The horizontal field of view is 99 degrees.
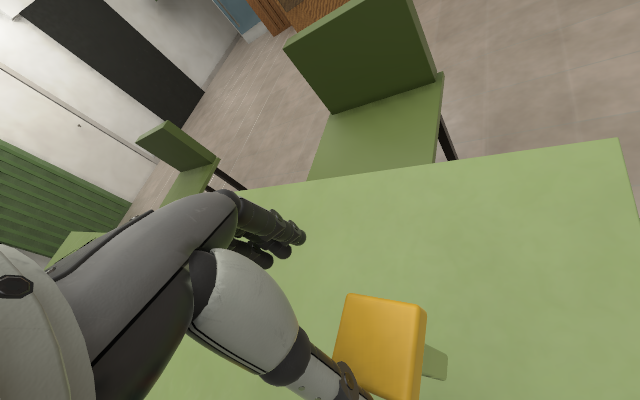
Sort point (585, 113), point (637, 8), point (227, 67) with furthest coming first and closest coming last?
point (227, 67)
point (637, 8)
point (585, 113)

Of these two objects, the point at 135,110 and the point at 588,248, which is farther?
the point at 135,110

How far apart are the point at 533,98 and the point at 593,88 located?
0.185 meters

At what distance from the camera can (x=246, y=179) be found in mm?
2334

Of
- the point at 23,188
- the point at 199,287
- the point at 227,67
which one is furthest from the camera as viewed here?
the point at 227,67

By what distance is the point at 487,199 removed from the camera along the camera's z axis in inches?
13.45

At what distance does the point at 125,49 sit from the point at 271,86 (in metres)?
2.656

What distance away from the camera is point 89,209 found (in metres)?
3.568

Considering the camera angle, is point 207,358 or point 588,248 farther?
point 207,358

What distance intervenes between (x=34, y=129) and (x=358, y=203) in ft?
14.989

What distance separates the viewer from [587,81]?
3.584 ft

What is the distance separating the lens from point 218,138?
3.282 m

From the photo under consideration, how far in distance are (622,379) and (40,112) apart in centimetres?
494.3

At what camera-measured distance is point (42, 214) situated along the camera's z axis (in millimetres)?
3256

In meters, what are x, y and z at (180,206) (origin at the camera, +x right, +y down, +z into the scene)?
(-0.044, 0.002, 0.086)

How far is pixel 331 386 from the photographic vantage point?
9.3 centimetres

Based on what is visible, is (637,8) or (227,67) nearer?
(637,8)

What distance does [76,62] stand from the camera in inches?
144.15

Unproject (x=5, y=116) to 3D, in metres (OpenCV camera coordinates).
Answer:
(-3.581, -0.951, 3.100)

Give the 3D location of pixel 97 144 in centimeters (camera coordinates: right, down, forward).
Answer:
(-305.4, -76.2, 373.7)

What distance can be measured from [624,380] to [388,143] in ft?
2.545

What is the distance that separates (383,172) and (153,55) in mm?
5265

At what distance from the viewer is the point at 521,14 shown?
1483 mm
